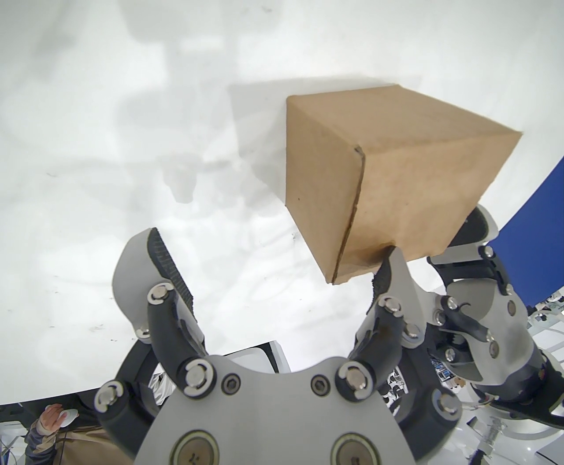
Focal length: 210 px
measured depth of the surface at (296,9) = 94 millimetres
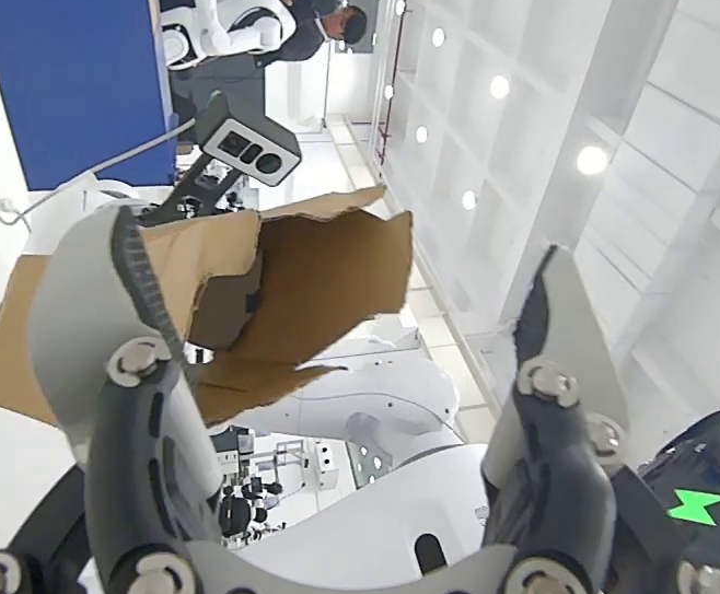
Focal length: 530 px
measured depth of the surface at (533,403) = 90 millimetres
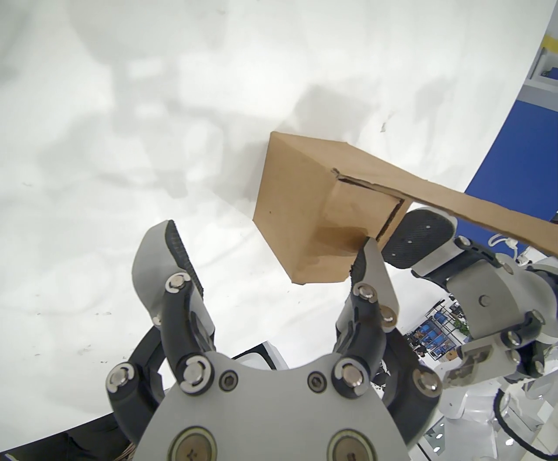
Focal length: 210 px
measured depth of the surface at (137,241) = 160 millimetres
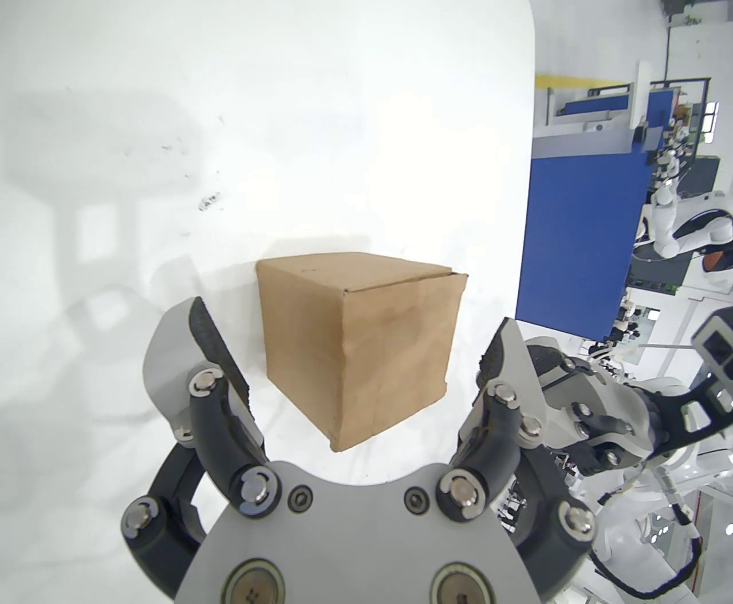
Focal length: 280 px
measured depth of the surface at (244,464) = 66 millimetres
